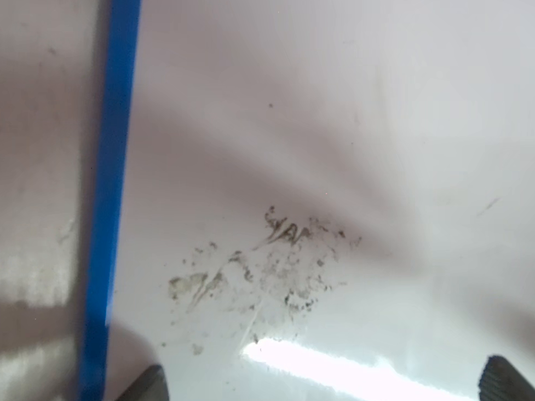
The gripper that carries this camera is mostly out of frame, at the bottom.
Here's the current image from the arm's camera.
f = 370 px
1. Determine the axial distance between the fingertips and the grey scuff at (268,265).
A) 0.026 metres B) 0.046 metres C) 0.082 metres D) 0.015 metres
A
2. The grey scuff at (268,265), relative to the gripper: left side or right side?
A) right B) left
B
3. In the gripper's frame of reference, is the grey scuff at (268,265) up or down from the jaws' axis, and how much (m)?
Up by 0.016 metres.
